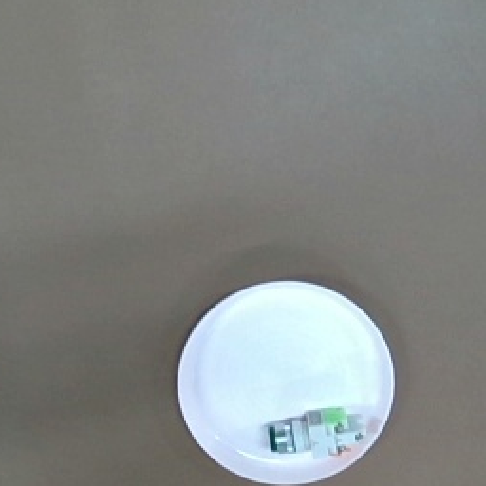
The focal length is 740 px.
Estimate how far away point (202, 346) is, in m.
0.626
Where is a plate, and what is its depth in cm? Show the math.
Location: (285, 350)
Edges: (179, 383), (393, 383)
Span in the image = 393 - 179 = 214 px
Actual span ≈ 18.4 cm
Distance from the camera = focal length * actual span / span in the image = 740 * 18.4 / 214 = 63.6 cm
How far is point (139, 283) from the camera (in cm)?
61.9
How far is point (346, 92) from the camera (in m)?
0.577
